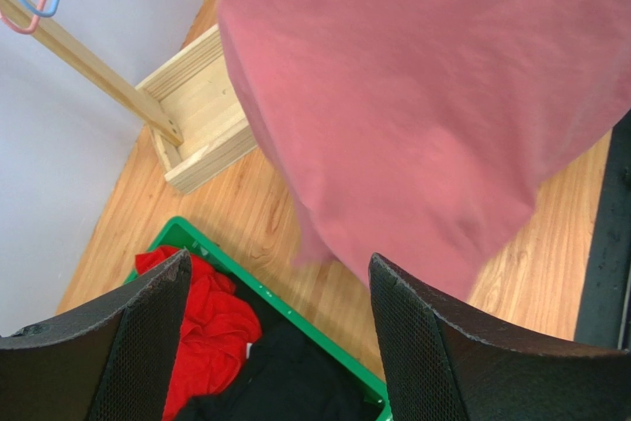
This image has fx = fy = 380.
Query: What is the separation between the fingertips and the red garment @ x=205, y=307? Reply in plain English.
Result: The fingertips are 14.2 inches from the red garment @ x=205, y=307.
